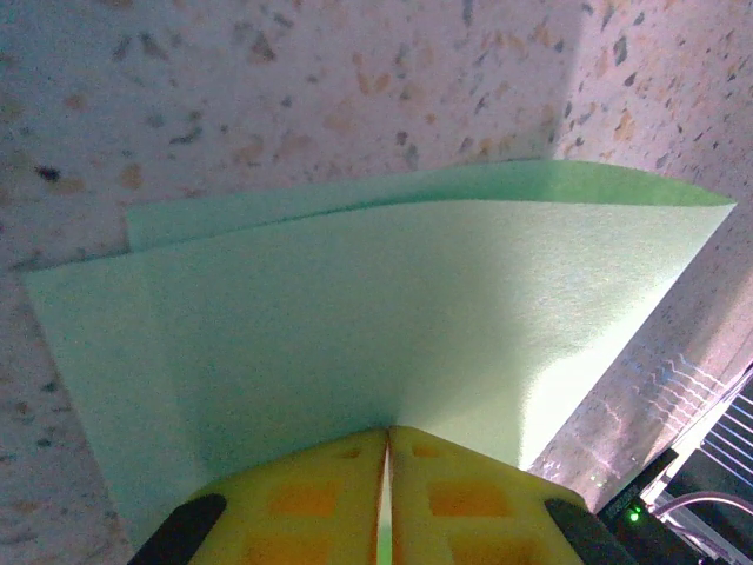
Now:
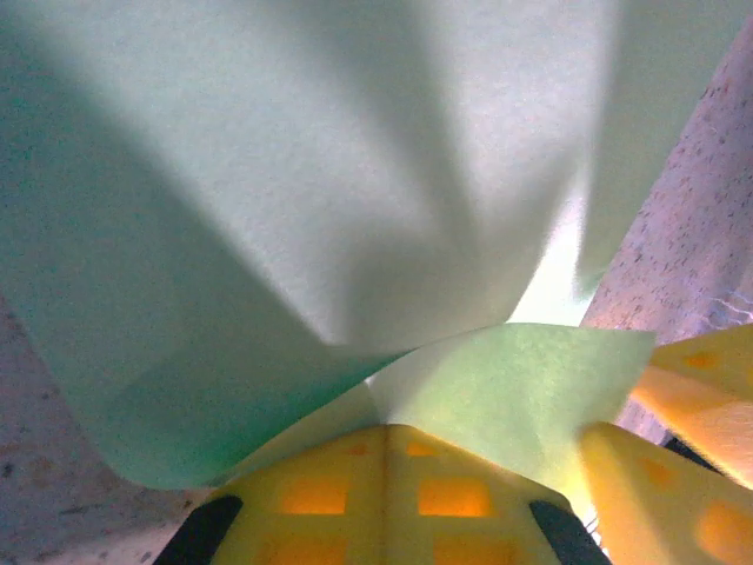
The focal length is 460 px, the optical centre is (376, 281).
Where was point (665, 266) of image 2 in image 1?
[576, 417]
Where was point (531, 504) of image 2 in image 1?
on the gripper
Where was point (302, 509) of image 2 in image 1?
on the gripper
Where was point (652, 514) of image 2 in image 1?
out of view
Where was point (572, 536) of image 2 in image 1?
on the gripper
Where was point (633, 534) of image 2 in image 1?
out of view
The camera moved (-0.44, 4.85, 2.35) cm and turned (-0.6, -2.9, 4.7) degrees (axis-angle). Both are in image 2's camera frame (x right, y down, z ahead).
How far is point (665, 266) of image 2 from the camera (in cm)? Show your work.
In image 1: (576, 417)
Lens distortion: small
Corrected for the turn = (576, 417) rotated by (0.6, 2.9, -4.7) degrees = (614, 397)
Parallax in y = 397 − 266 = 131 px
Pixels from centre = 397 − 281 = 116 px
Depth = (focal length × move down − pixels from centre × move ahead) ÷ parallax = (460 × 4.85 − 116 × 2.35) ÷ 131 = (2231 − 272.6) ÷ 131 = 1958.4 ÷ 131 = 14.9 cm
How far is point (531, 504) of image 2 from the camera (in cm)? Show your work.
In image 1: it moves with the camera, so can't triangulate
Depth ≈ 6.2 cm
